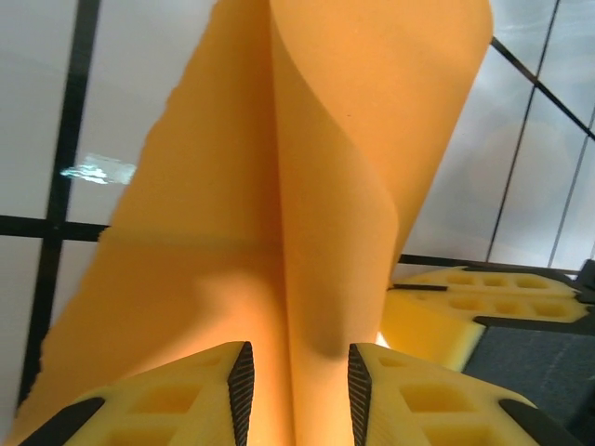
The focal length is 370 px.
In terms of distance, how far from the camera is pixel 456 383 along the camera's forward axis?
2.73 inches

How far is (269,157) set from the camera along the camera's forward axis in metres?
0.10

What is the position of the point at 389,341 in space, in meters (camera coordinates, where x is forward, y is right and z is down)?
(0.136, 0.035, 0.043)

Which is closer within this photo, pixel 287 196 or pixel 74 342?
pixel 74 342

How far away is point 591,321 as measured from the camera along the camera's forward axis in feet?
0.35

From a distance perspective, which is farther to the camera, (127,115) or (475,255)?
(475,255)

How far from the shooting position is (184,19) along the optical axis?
83 mm

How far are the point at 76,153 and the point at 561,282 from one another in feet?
0.52

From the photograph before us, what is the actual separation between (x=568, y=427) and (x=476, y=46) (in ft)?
0.46

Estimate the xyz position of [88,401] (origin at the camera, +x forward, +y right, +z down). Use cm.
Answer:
(6.4, -3.6, 3.1)

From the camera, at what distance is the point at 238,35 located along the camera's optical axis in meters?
0.09

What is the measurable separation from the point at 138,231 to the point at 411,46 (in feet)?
0.35

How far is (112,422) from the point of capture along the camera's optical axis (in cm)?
5.8

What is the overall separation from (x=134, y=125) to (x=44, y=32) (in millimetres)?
22

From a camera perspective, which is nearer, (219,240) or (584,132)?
(219,240)

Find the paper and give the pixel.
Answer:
(307, 167)

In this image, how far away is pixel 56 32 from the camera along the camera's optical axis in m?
0.07

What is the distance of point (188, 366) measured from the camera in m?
0.08
